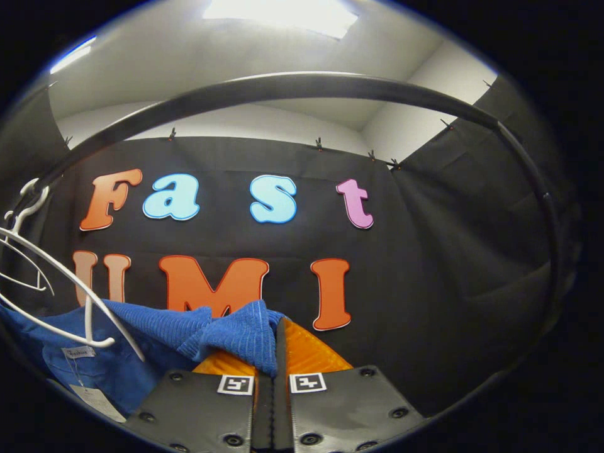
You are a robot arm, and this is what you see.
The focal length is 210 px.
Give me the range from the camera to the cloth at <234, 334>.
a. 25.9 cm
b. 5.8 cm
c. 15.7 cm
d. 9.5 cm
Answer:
d. 9.5 cm
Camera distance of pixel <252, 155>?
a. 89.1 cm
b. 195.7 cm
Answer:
a. 89.1 cm
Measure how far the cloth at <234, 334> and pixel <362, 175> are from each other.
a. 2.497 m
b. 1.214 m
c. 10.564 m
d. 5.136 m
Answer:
b. 1.214 m
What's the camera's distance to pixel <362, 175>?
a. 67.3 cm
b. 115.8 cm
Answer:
b. 115.8 cm
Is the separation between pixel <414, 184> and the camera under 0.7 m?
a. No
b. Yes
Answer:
a. No
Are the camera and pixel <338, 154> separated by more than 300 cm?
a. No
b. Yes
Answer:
a. No
